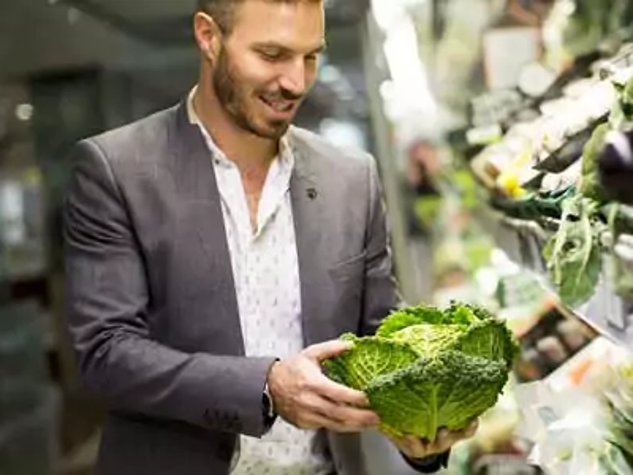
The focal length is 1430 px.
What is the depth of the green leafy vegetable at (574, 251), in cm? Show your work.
Opposite edges: (588, 197), (563, 302)
Physical size: about 14.8 cm
Apparent size = sqrt((588 - 563)^2 + (302 - 197)^2) = 108 px
Depth = focal length * physical size / apparent size = 1430 * 14.8 / 108 = 196.0 cm
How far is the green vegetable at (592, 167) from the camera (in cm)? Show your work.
Opposite edges: (601, 123), (598, 202)
Physical size: about 10.4 cm
Apparent size = sqrt((601 - 598)^2 + (202 - 123)^2) = 79 px
Depth = focal length * physical size / apparent size = 1430 * 10.4 / 79 = 188.3 cm
